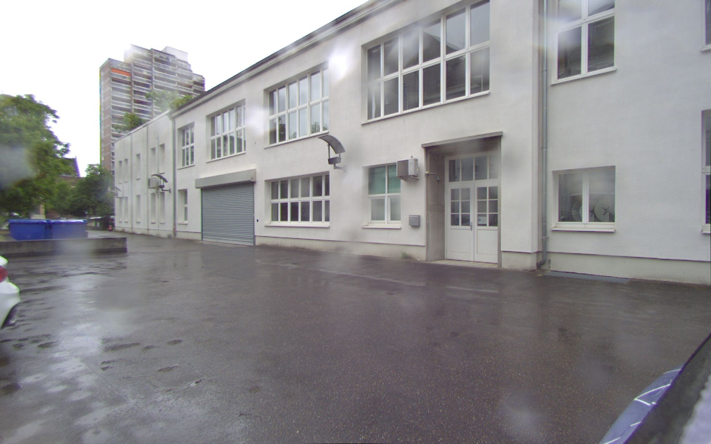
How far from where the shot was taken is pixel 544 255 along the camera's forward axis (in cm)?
957

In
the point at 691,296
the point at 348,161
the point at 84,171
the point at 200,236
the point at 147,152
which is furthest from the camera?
the point at 84,171

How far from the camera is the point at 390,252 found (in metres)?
12.5

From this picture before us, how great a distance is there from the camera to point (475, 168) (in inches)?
551

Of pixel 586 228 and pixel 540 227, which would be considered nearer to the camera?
pixel 586 228

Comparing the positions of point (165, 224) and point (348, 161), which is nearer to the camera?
point (348, 161)

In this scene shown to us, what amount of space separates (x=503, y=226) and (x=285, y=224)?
9925 mm

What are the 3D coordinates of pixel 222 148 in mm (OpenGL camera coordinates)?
(-8563, 4403, -24474)

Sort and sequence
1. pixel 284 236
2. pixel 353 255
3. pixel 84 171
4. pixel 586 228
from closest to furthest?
1. pixel 586 228
2. pixel 353 255
3. pixel 284 236
4. pixel 84 171

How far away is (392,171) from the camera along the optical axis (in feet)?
43.3

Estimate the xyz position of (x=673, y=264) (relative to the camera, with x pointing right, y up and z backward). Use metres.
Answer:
(6.89, -0.96, -7.85)

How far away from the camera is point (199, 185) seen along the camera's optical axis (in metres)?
22.4

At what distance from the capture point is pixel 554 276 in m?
8.63

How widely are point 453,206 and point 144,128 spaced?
90.4 feet

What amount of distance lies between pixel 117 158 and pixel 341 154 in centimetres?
3199

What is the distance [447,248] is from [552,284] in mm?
4379

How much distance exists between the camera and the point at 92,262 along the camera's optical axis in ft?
38.1

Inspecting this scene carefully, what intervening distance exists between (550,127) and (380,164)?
5.51 metres

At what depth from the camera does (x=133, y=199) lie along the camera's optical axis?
32.6m

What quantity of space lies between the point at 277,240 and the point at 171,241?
30.1 feet

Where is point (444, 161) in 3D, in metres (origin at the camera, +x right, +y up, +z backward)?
(3.00, 1.73, -11.81)

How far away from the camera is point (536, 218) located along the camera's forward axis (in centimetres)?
935

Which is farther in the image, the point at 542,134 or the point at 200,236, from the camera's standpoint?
the point at 200,236
